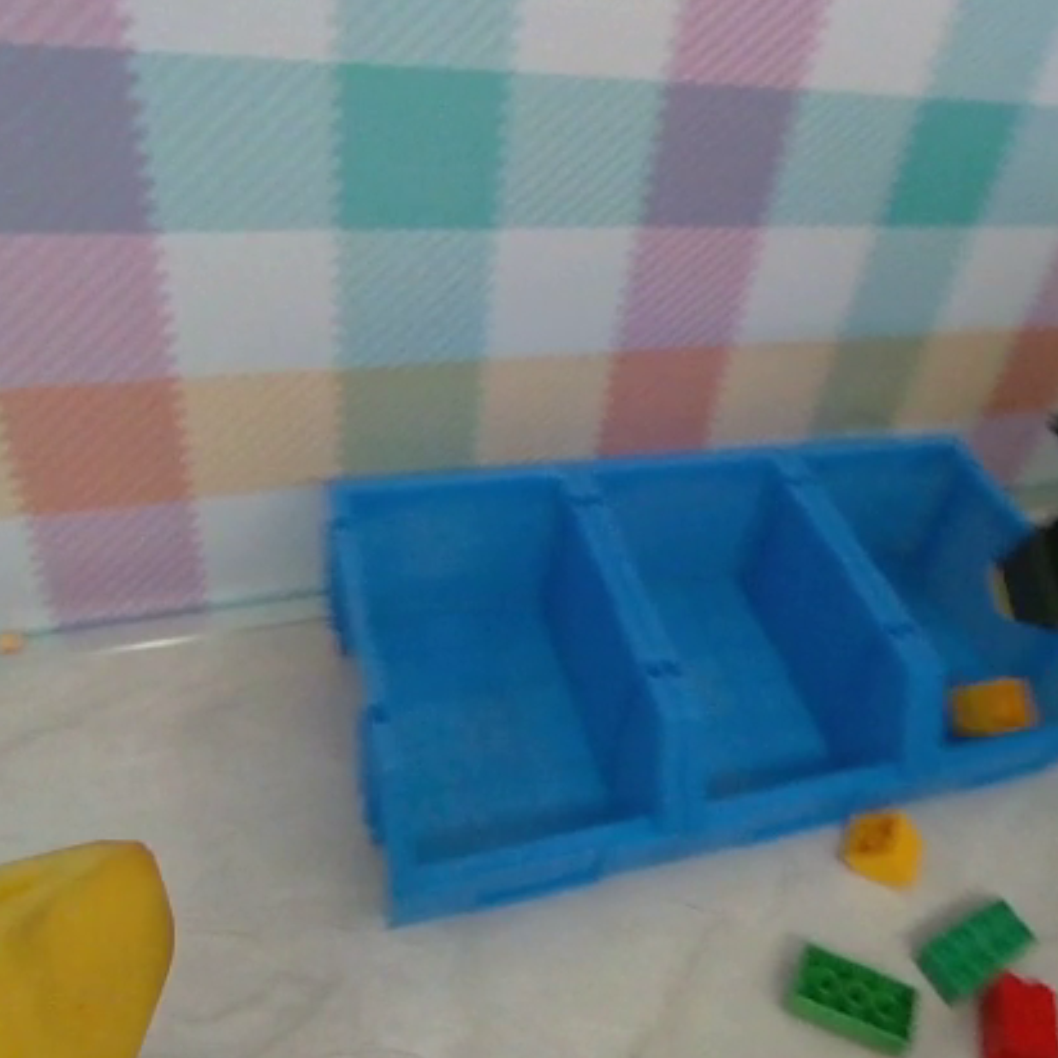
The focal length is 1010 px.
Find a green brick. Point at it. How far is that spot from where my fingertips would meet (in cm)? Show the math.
Where the fingertips would meet: at (669, 896), depth ≈ 9.3 cm
Green brick: at (838, 992), depth ≈ 51.9 cm
Forward = object depth − fingertip depth = 51.9 − 9.3 = 42.6 cm
Right of the fingertips ≈ 9.1 cm
Down from the fingertips ≈ 21.2 cm
Total distance = √(forward² + right² + down²) = √(42.6² + 9.1² + 21.2²) = 48.4 cm
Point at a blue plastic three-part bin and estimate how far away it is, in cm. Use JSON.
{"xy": [633, 663], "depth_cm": 54.8}
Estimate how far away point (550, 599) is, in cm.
67.0
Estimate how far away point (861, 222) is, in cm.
66.9
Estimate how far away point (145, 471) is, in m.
0.58
